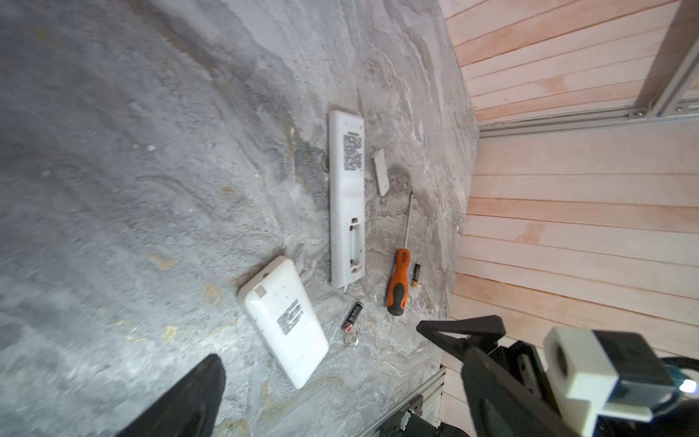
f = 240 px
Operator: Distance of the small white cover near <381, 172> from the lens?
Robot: 13.5 in
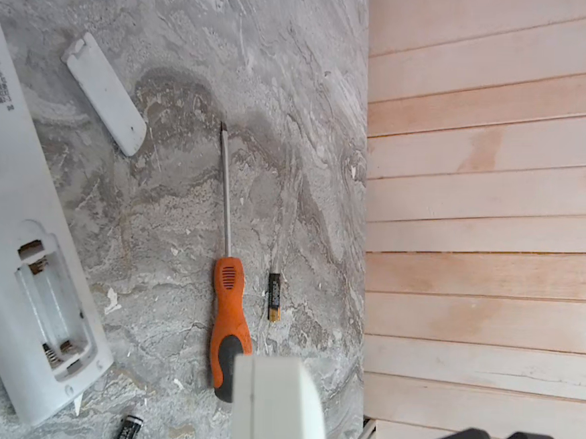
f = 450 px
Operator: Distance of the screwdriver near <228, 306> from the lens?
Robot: 13.1 in
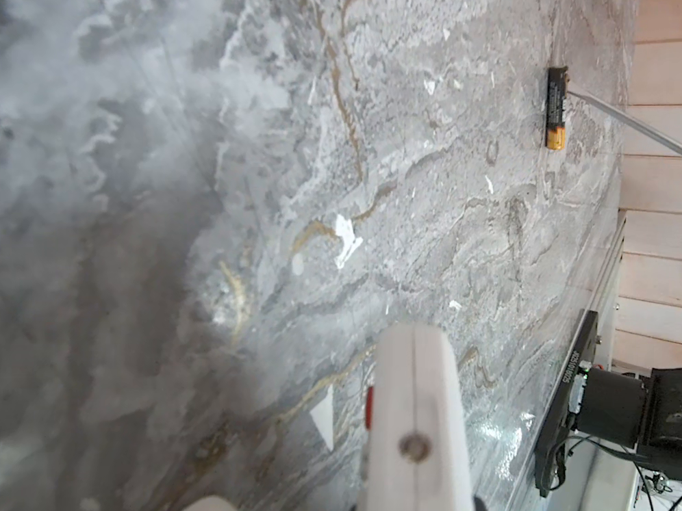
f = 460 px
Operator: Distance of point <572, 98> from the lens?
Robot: 11.6 in
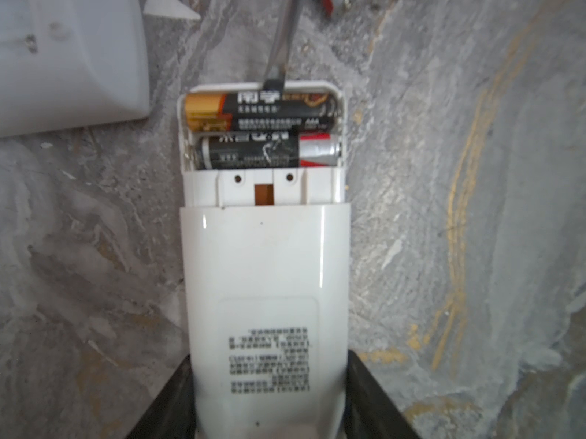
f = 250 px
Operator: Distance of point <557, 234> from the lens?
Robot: 3.9 in
